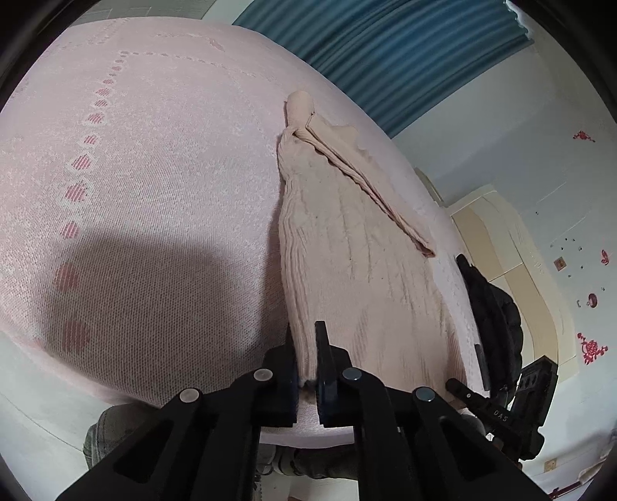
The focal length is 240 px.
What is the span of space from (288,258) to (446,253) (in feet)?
2.655

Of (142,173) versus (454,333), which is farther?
(454,333)

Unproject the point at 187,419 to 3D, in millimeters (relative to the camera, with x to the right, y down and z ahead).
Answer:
(-34, 44, 51)

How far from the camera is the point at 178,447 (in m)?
0.040

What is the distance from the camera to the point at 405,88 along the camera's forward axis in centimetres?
161.6

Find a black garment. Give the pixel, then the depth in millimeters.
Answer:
(489, 300), 679 millimeters

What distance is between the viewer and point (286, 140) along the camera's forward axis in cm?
25.7

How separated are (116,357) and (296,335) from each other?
0.084 m

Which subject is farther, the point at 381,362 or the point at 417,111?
the point at 417,111

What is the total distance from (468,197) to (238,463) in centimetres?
238.6

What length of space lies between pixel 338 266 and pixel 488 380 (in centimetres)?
71.6

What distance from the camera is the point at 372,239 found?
10.72 inches

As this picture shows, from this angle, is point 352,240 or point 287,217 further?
point 352,240

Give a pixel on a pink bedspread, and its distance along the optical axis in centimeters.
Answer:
(135,173), 11.2 centimeters

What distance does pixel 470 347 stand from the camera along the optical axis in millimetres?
488

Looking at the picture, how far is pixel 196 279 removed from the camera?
0.379 feet

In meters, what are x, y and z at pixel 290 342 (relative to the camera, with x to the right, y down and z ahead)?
(-0.007, 0.035, 0.104)

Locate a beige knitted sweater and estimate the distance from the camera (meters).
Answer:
(347,246), 0.219 meters

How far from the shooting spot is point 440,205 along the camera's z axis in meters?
1.693

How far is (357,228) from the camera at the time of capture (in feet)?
0.843
